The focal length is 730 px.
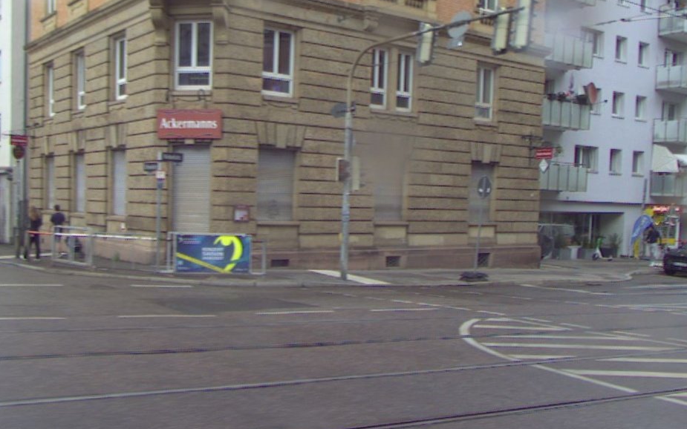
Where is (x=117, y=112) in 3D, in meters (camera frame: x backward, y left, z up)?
(-21.14, 6.71, 2.94)

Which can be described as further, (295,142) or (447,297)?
(295,142)

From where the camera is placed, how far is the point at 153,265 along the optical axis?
677 inches

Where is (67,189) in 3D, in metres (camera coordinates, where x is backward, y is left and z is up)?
(-24.70, 9.71, 0.85)

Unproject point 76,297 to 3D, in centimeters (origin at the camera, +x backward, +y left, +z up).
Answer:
(-1108, 422, -127)

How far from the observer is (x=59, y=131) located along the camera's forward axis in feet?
81.4

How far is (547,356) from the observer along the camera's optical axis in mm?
8474

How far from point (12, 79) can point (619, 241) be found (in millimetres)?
31184

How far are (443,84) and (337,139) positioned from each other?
5.05 metres

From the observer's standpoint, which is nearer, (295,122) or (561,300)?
(561,300)

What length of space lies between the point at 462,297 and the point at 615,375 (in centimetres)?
697

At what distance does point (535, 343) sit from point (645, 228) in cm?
2877

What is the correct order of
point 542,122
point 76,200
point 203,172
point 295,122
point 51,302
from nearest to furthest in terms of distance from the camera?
point 51,302
point 203,172
point 295,122
point 76,200
point 542,122

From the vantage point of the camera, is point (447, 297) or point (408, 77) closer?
point (447, 297)

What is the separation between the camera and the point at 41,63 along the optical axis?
88.1 feet

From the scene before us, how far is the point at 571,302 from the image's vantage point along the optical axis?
49.1ft

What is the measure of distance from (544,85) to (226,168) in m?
20.6

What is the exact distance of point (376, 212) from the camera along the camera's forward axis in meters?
23.9

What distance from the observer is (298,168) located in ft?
70.1

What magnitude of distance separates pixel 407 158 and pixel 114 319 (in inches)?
641

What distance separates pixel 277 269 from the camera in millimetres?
18403

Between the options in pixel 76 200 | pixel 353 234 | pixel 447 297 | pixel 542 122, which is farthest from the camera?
pixel 542 122

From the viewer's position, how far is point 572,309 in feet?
44.9
